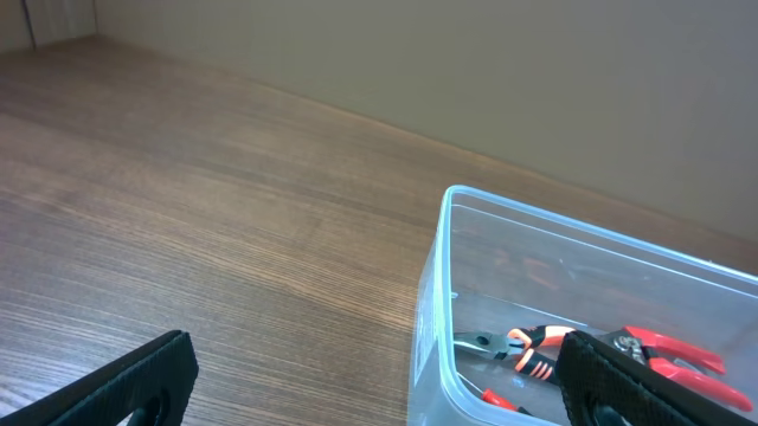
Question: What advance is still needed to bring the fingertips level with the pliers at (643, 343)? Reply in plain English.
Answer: Measured along the approach axis, the fingertips are short of the pliers at (643, 343) by 17.9cm.

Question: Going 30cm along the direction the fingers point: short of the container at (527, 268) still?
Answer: No

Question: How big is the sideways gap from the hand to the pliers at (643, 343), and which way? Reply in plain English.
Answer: In the left-right direction, the pliers at (643, 343) is displaced from the claw by 23.0cm to the right.

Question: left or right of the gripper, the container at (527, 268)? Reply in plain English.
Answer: To center on the container at (527, 268), the arm must translate right.

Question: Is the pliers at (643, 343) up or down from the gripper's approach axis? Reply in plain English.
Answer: To aim directly at the pliers at (643, 343), the end effector must shift, in its own frame, down.

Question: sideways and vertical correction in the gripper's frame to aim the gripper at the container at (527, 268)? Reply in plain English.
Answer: To center the container at (527, 268) on the tool axis, the gripper moves 13.0cm to the right and 11.9cm down.

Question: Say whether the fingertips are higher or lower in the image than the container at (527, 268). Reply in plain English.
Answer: The fingertips are lower in the image.

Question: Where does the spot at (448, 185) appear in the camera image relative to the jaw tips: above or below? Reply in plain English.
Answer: The spot at (448, 185) appears above the jaw tips in the camera image.

